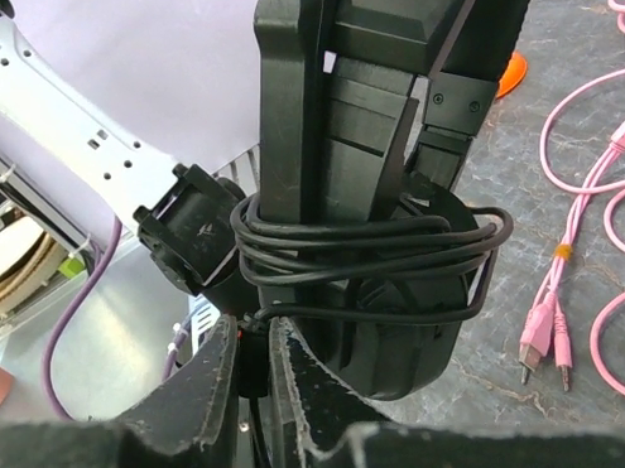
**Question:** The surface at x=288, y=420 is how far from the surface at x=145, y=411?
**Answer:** 2.1 cm.

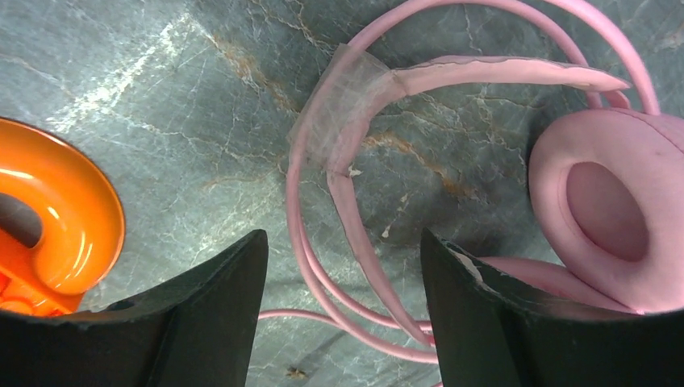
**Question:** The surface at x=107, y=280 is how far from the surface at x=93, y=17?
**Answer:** 12.5 cm.

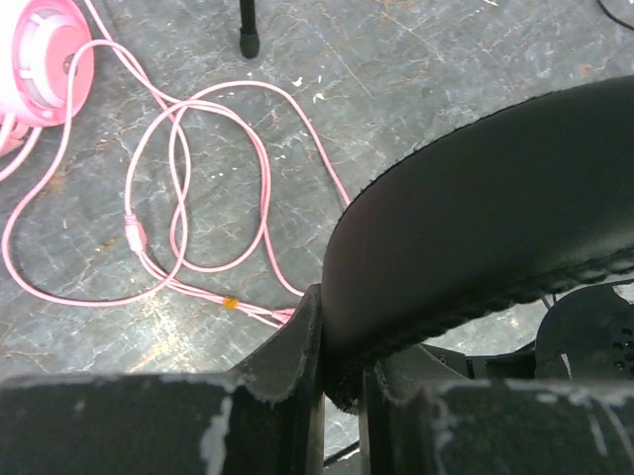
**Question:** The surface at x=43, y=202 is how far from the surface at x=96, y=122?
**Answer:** 8.1 cm.

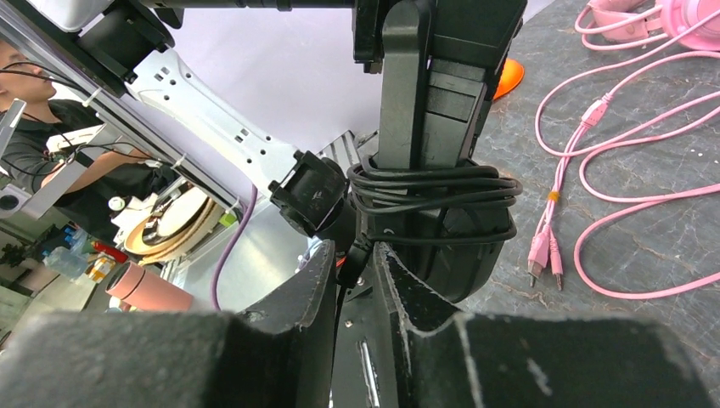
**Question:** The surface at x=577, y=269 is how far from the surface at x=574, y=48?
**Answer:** 34.5 cm.

